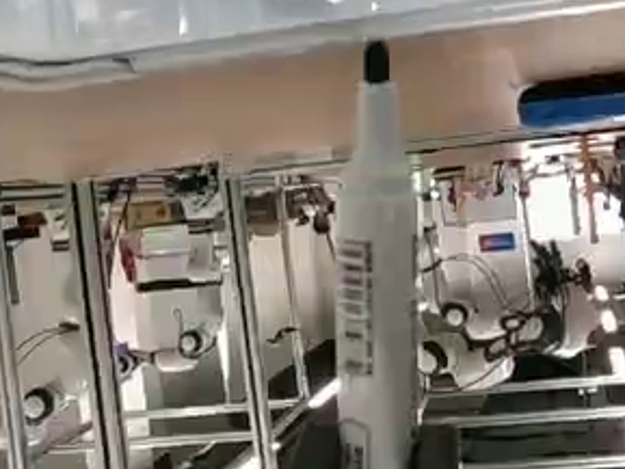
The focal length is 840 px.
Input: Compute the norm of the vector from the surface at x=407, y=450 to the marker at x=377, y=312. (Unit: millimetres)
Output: Approximately 24 millimetres.
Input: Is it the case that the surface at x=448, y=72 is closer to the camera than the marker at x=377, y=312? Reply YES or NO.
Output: NO.
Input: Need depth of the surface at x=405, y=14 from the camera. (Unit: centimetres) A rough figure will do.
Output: Approximately 27 centimetres.
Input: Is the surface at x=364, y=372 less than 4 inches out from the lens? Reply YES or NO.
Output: NO.
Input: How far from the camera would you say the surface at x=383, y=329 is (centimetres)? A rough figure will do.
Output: Approximately 14 centimetres.
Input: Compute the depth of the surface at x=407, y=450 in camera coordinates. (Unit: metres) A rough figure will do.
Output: Approximately 0.14 metres.
